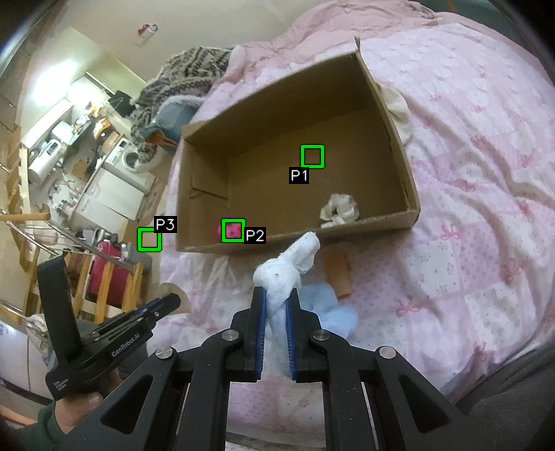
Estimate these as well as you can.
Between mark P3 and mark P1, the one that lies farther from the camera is mark P3.
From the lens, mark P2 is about 12.1 inches away.
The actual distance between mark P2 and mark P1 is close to 6.1 inches.
